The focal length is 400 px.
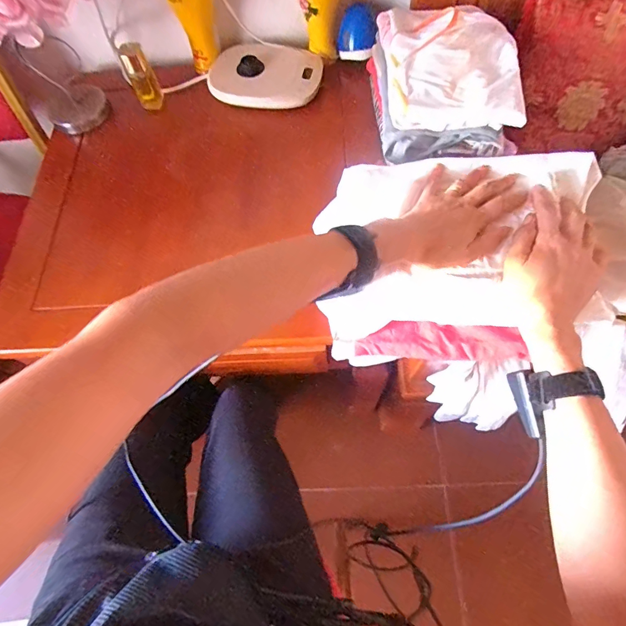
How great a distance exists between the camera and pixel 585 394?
0.345m

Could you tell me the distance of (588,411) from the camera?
0.341 meters

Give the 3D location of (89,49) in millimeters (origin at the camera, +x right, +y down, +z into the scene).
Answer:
(-448, -530, 810)

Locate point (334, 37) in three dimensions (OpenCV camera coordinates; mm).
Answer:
(44, -554, 810)

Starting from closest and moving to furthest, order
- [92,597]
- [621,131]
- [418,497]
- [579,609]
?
[579,609] → [92,597] → [621,131] → [418,497]

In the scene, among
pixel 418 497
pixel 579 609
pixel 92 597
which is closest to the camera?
pixel 579 609

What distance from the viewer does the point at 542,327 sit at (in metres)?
0.386

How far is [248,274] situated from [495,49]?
1.700 feet

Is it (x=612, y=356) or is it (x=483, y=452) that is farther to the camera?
(x=483, y=452)

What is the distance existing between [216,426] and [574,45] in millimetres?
851

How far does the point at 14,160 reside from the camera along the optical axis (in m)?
1.073

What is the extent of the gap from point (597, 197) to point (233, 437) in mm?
737

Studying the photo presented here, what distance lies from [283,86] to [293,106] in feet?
0.149

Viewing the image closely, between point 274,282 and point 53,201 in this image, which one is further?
point 53,201

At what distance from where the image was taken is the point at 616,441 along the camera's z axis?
0.328 m

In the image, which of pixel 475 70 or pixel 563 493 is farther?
pixel 475 70

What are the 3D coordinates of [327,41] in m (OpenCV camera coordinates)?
(0.030, -0.547, 0.812)

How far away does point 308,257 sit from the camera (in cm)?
35.0

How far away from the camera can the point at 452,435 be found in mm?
1010

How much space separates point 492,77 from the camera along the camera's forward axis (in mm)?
544

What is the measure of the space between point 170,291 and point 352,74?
0.745 metres

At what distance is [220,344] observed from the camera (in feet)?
1.011

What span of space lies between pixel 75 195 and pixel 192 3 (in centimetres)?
42.1
